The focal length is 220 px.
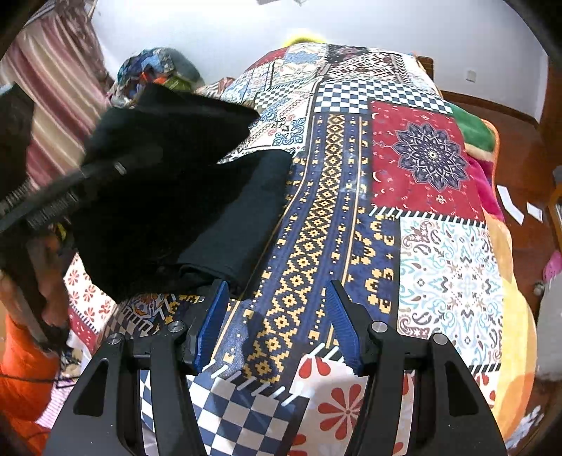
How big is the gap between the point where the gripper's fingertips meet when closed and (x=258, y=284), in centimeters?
3.7

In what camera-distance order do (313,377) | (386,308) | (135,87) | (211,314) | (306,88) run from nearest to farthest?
(211,314) < (313,377) < (386,308) < (306,88) < (135,87)

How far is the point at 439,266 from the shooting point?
0.508ft

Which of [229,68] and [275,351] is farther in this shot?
[229,68]

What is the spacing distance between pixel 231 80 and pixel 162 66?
829 millimetres

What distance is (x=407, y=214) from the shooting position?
198 mm

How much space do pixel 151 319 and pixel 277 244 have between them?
132 mm

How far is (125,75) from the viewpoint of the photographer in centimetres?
108.4

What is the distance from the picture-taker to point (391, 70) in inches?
13.43

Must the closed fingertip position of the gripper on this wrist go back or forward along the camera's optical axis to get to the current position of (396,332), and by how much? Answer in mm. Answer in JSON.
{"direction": "back", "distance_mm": 62}

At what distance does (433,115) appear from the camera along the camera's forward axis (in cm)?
23.6

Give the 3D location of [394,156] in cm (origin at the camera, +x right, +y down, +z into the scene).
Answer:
(15.3, -9.8, 23.3)

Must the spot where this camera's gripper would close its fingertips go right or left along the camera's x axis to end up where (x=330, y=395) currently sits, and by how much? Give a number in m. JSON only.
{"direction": "right", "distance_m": 0.034}

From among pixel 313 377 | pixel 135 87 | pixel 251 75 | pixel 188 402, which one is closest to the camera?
pixel 188 402

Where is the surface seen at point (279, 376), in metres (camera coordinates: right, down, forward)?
(0.003, 0.090, 0.115)

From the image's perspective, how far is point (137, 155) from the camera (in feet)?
0.408

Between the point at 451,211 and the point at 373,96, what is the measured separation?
0.226 m

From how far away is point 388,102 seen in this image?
26.6 cm

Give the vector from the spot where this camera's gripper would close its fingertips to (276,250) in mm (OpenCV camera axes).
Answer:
(1, -22, 56)

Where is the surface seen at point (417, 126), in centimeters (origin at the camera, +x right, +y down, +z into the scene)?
(20.7, -15.5, 23.5)

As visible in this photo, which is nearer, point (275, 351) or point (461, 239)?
point (275, 351)

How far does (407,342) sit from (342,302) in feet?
0.116

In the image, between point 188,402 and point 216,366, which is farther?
point 216,366

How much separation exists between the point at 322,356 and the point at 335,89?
1.228 feet

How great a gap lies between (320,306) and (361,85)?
0.366 metres

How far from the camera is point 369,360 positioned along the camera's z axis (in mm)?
60

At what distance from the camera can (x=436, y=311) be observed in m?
0.134
